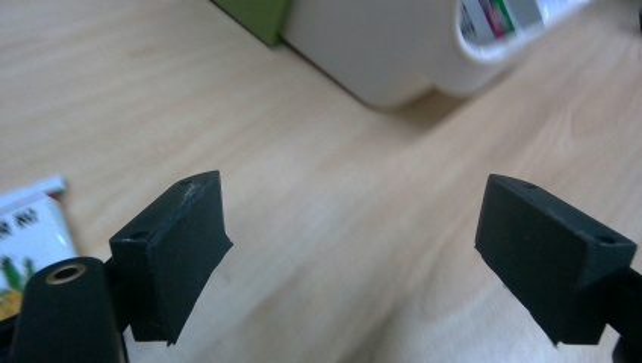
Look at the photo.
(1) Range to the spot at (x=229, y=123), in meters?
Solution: 0.178
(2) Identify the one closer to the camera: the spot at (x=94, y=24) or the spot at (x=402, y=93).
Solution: spot at (x=402, y=93)
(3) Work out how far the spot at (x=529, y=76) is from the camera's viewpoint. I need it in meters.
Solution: 0.223
